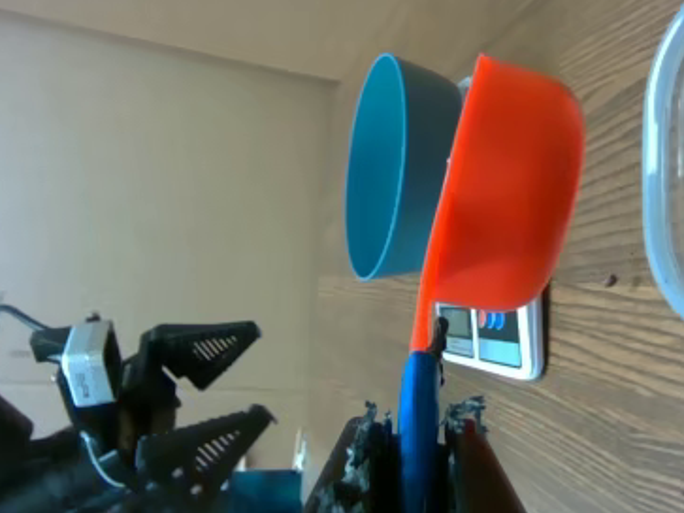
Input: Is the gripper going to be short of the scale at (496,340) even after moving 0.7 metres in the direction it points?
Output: No
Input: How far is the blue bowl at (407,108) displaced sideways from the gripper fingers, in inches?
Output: 0.7 inches to the left
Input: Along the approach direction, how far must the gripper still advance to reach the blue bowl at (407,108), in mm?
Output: 307 millimetres
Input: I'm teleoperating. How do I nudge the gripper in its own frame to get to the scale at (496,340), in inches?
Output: 1.6 inches to the right, 7.0 inches down and 11.2 inches forward
